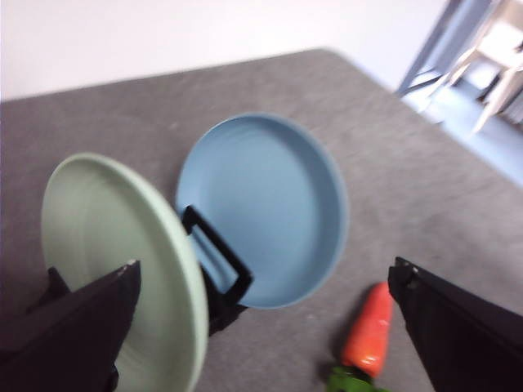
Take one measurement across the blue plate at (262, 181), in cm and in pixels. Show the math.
True span: about 19.2 cm
Opposite edges: (214, 127), (321, 282)
Span in pixels = sqrt((321 - 214)^2 + (282 - 127)^2) = 188 px
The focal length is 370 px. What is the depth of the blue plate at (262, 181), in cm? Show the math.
Distance from the camera = focal length * true span / span in pixels = 370 * 19.2 / 188 = 37.8 cm
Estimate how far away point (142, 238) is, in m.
0.28
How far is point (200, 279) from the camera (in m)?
0.24
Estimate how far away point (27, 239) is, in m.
0.41
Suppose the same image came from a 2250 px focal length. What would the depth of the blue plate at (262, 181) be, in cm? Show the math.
Distance from the camera = focal length * true span / span in pixels = 2250 * 19.2 / 188 = 229.8 cm
